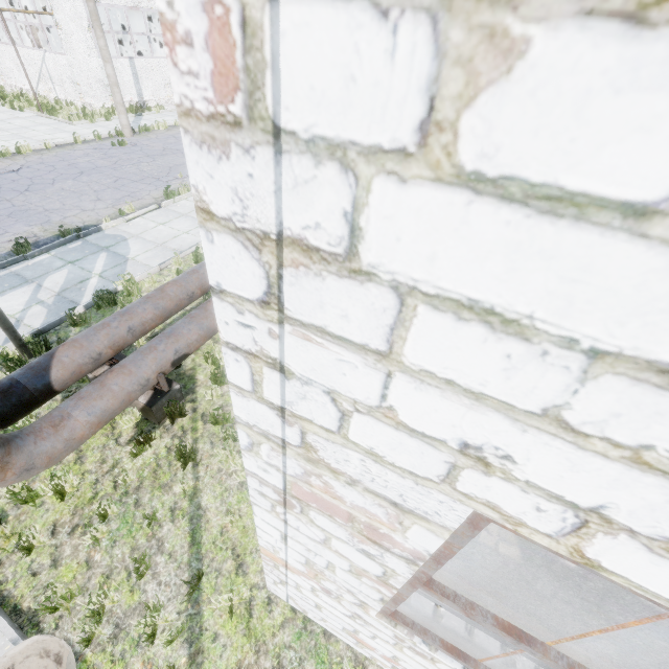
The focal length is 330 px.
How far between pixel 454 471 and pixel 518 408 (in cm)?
39

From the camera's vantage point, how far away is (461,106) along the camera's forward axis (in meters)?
0.56

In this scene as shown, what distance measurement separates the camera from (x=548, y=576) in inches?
151

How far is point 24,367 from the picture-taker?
15.4 feet

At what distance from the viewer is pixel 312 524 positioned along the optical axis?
6.76 ft

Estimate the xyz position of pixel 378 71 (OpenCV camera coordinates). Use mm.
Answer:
(77, -458, 583)

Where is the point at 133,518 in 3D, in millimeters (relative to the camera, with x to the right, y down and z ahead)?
(-2742, 2514, 4559)

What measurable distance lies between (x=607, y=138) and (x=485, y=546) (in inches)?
183

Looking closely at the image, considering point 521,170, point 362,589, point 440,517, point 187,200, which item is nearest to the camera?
point 521,170

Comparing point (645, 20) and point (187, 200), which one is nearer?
point (645, 20)

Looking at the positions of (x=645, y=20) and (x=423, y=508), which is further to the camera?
(x=423, y=508)

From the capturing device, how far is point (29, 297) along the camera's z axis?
771cm

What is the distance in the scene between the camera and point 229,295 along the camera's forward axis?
113 centimetres

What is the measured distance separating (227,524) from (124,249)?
27.7 feet

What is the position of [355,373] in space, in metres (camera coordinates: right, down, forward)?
(0.07, 0.13, 1.07)

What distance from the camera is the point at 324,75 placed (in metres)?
0.62

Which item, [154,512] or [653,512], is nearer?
[653,512]

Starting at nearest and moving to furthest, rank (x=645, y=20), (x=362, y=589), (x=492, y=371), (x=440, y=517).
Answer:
1. (x=645, y=20)
2. (x=492, y=371)
3. (x=440, y=517)
4. (x=362, y=589)

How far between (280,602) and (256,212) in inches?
188

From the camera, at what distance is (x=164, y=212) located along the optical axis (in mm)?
11586

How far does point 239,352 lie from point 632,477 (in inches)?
48.8

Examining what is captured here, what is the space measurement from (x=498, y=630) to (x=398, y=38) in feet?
8.46

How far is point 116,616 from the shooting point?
3.82 meters
